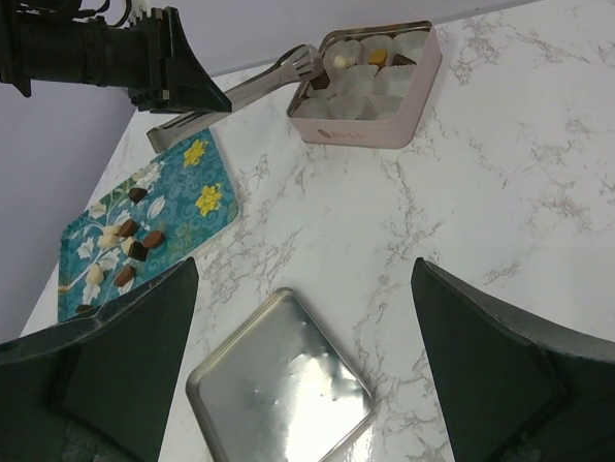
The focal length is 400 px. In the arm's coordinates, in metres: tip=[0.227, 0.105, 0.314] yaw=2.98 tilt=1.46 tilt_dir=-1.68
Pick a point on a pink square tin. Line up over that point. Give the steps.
Pink square tin: pixel (363, 131)
Where the gripper would land: (451, 394)
Offset right in the image ≈ -0.043 m
Offset up in the image ≈ 0.323 m
Image right, in the arm's axes = (cos(yaw), sin(yaw)) = (cos(2.98), sin(2.98)) = (-0.987, 0.161)
Image up, in the arm's axes = (-sin(yaw), cos(yaw)) = (-0.161, -0.987)
Move = offset right × image right + offset up × image up = -0.043 × (-0.987, 0.161) + 0.323 × (-0.161, -0.987) = (-0.010, -0.326) m
Goal = tip + move = (0.227, 0.105) + (-0.010, -0.326) = (0.217, -0.221) m
Length of the move = √((-0.010)² + (-0.326)²) = 0.326 m
Lined up to begin with (within 0.02 m)? 0.326 ≥ 0.02, so no
